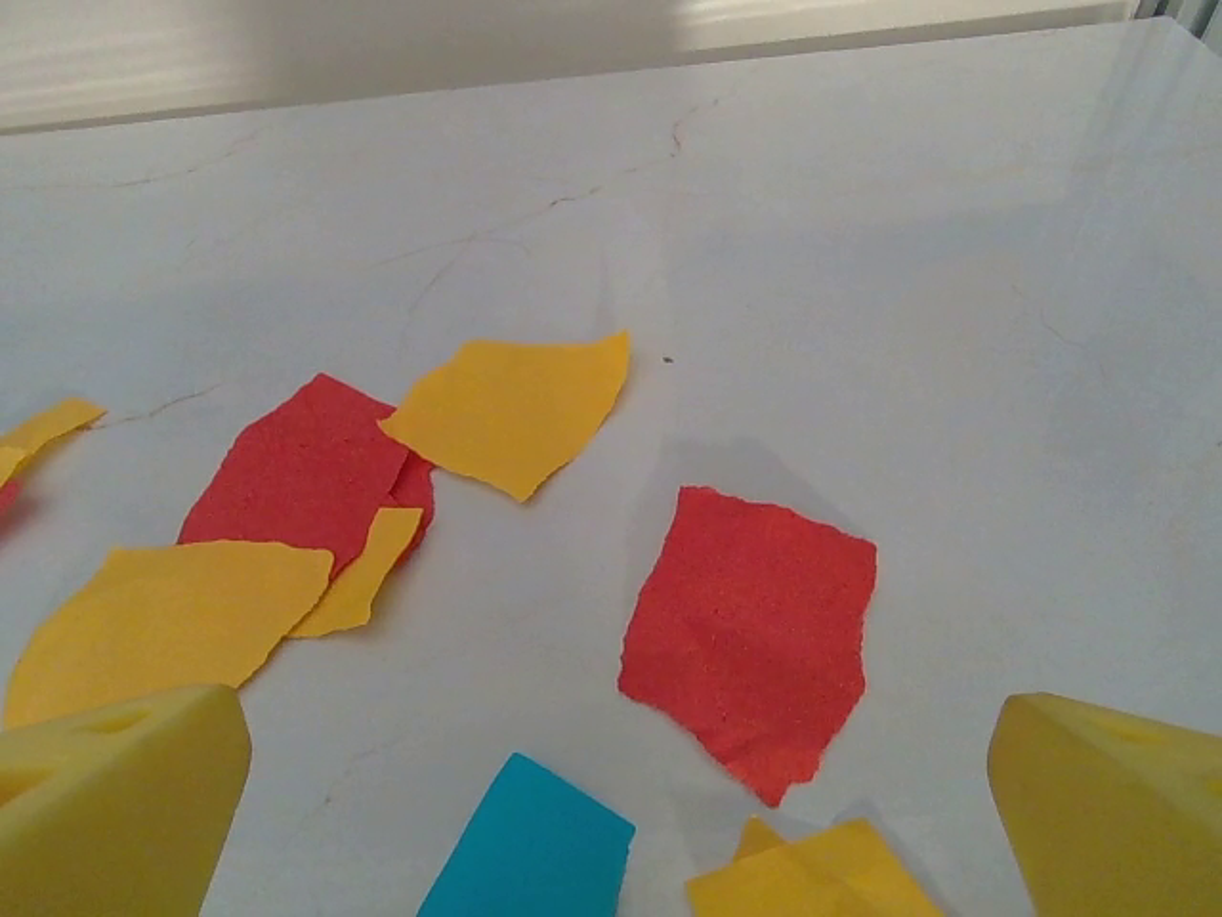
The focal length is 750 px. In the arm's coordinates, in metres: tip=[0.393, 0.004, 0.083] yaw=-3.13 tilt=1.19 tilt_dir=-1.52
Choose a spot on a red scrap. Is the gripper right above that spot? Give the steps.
Red scrap: at (755, 631)
Where the gripper would land: (648, 865)
Offset right in the picture ≈ 0.027 m
Offset up in the picture ≈ 0.049 m
Picture right, in the arm's axes = (cos(yaw), sin(yaw)) = (cos(-3.13), sin(-3.13)) = (-1.000, -0.012)
Picture up, in the arm's axes = (-sin(yaw), cos(yaw)) = (0.012, -1.000)
Move = offset right × picture right + offset up × picture up = 0.027 × (-1.000, -0.012) + 0.049 × (0.012, -1.000) = (-0.026, -0.049) m
New position = tip + move = (0.393, 0.004) + (-0.026, -0.049) = (0.367, -0.045) m
Length of the move = √((-0.026)² + (-0.049)²) = 0.055 m
Lined up (within 0.02 m)? 0.055 ≥ 0.02, so no
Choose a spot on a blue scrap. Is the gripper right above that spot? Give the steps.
Blue scrap: at (531, 841)
Where the gripper would land: (648, 865)
Offset right in the picture ≈ -0.023 m
Offset up in the picture ≈ 0.004 m
Picture right, in the arm's axes = (cos(yaw), sin(yaw)) = (cos(-3.13), sin(-3.13)) = (-1.000, -0.012)
Picture up, in the arm's axes = (-sin(yaw), cos(yaw)) = (0.012, -1.000)
Move = offset right × picture right + offset up × picture up = -0.023 × (-1.000, -0.012) + 0.004 × (0.012, -1.000) = (0.023, -0.004) m
New position = tip + move = (0.393, 0.004) + (0.023, -0.004) = (0.416, 0.000) m
Length of the move = √(0.023² + (-0.004)²) = 0.023 m
Lined up (within 0.02 m)? 0.023 ≥ 0.02, so no
